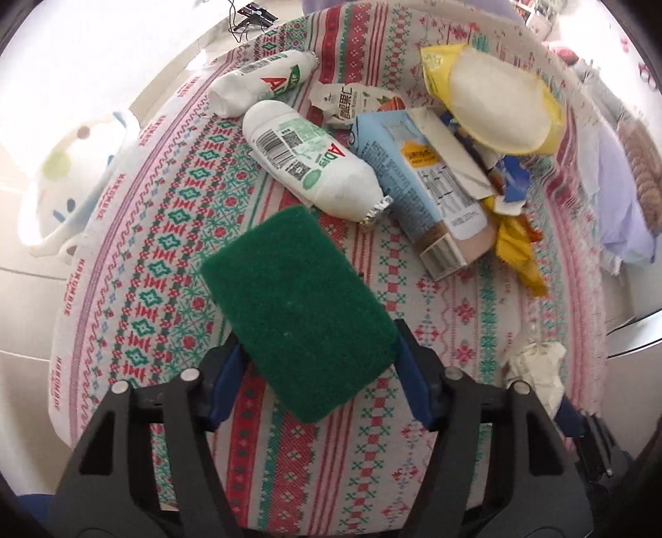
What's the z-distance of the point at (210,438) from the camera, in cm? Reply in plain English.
The range from the camera to the point at (210,438) is 9.4 centimeters.

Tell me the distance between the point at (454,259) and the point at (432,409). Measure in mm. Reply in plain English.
distance from the point at (454,259) to the point at (432,409) is roughly 86 millimeters

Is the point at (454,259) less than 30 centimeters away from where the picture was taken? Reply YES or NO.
YES

